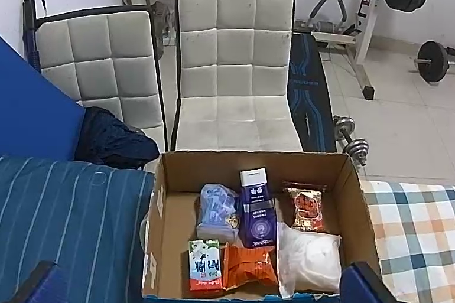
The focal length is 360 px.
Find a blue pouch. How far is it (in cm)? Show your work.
Pixel: (215, 211)
Opposite edges: (217, 240), (220, 184)
Size in the image = sqrt((220 - 217)**2 + (240 - 184)**2) = 56 px
True size ~ 10.1 cm
Depth = focal length * true size / size in the image = 360 * 10.1 / 56 = 64.9 cm
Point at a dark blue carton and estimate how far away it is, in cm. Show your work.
Pixel: (256, 211)
Opposite edges: (239, 209), (275, 209)
Size in the image = 275 - 239 = 36 px
True size ~ 6.3 cm
Depth = focal length * true size / size in the image = 360 * 6.3 / 36 = 63.0 cm
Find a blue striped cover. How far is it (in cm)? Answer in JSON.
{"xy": [33, 231], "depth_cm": 60.9}
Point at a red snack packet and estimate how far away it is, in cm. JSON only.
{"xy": [305, 209], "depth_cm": 61.6}
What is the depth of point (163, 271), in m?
0.58
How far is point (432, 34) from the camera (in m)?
2.17
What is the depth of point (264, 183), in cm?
61.5
